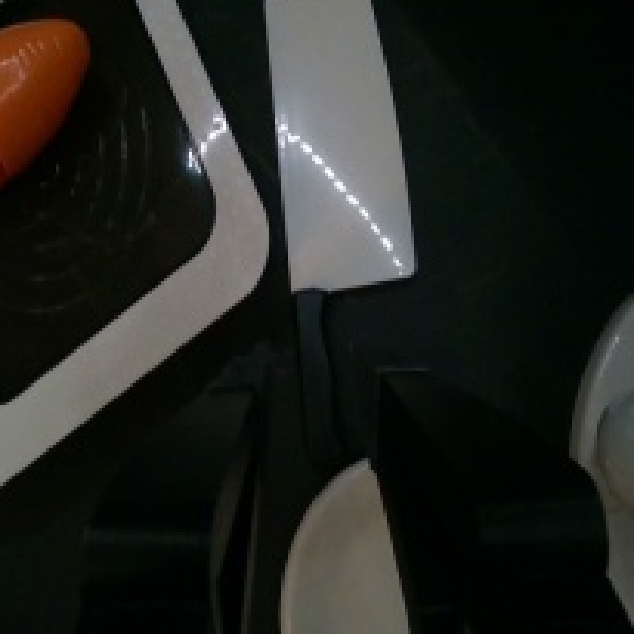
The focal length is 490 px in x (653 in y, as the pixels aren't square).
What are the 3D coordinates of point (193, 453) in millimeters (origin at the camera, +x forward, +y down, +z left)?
(86, 18, 22)

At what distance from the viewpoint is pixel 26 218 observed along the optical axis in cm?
21.4

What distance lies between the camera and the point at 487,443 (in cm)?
8.6

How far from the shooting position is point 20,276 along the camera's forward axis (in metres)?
0.211

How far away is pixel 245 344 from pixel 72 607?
0.115m

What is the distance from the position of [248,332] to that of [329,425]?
46mm

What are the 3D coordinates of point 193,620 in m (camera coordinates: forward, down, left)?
(0.069, 0.033, 0.018)

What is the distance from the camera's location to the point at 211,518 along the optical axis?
0.071 metres

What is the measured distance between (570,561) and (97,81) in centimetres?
22.7

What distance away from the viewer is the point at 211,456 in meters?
0.086

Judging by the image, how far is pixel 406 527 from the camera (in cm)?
11.3

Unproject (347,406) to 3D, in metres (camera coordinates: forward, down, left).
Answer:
(0.202, 0.028, -0.012)

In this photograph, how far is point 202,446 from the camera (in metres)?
0.089

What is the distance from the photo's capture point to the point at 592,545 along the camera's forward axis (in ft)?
0.244

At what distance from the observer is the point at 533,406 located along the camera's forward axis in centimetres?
20.3
